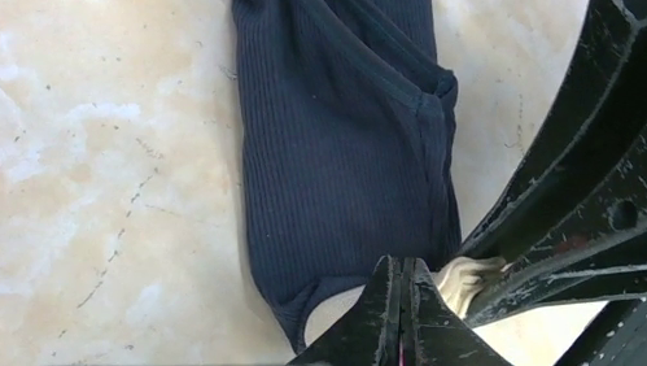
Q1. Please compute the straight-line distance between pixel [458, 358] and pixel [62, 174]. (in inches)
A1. about 5.8 inches

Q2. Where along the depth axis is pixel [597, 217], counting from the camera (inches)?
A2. about 5.8 inches

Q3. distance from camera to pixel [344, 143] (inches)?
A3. about 8.1 inches

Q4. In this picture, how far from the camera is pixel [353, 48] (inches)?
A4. about 8.0 inches

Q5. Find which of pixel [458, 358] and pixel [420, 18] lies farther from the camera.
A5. pixel [420, 18]

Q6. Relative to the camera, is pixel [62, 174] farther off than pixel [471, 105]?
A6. no

